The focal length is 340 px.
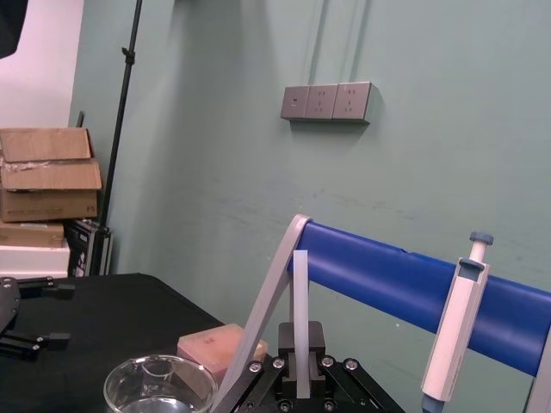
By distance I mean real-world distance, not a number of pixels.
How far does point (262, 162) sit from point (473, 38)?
60.3cm

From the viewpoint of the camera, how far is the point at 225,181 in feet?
3.753

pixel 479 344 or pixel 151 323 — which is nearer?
pixel 479 344

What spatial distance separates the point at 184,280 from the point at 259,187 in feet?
1.676

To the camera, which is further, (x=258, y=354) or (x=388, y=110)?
(x=388, y=110)

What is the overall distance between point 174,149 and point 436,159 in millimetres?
1026

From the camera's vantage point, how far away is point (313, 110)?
86.5 cm

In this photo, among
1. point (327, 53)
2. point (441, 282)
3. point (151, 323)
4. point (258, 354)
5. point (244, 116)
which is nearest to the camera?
point (441, 282)

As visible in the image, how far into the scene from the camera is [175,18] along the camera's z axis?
1430mm

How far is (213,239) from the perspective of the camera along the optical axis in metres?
1.176

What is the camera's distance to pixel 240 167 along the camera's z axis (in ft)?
3.608

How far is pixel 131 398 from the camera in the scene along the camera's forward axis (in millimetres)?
305

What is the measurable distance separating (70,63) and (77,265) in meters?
1.485

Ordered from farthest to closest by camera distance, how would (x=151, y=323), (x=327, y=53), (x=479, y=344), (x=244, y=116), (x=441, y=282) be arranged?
(x=244, y=116), (x=327, y=53), (x=151, y=323), (x=441, y=282), (x=479, y=344)

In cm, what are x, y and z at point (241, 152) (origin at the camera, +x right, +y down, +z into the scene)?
(-12.1, -19.2, 110.0)

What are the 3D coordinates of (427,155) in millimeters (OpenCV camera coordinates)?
(310, -119, 706)

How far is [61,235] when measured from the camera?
63.60 inches

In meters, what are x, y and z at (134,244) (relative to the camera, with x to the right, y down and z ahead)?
(-0.673, 0.153, 1.578)

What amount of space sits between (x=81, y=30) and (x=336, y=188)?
7.771ft

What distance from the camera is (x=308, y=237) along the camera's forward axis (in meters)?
0.421

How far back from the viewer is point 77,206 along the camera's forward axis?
67.47 inches

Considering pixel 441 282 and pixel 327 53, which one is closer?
pixel 441 282

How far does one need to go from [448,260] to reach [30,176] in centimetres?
174.6
